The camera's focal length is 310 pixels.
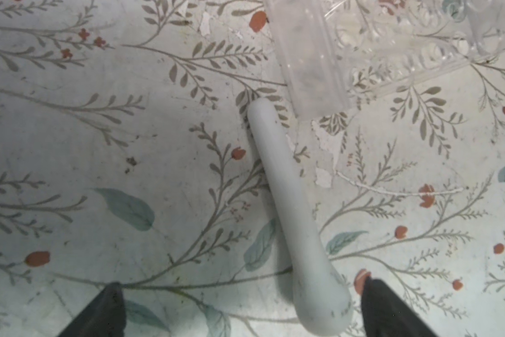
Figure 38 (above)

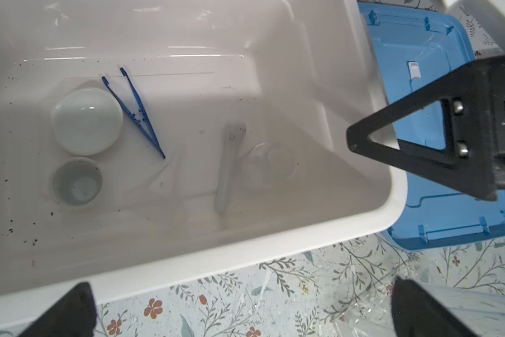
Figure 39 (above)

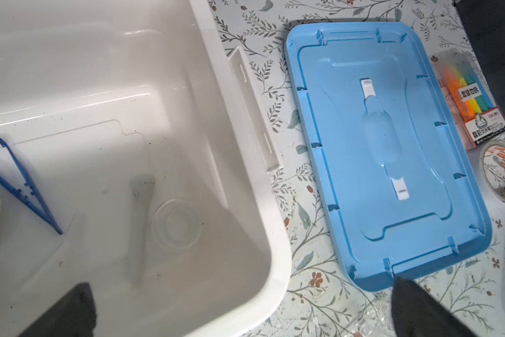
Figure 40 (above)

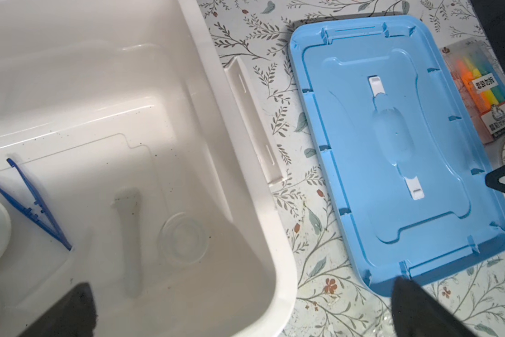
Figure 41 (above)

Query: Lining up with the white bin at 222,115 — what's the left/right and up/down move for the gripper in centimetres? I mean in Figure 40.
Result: 1.2cm left; 0.1cm up.
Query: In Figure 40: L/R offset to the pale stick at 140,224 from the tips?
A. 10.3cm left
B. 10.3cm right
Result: A
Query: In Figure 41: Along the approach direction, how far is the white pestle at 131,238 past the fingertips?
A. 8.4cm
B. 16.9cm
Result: B
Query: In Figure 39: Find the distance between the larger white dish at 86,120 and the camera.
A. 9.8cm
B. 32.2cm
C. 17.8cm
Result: B
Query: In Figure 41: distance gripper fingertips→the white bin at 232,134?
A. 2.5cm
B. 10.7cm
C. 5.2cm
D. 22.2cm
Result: B
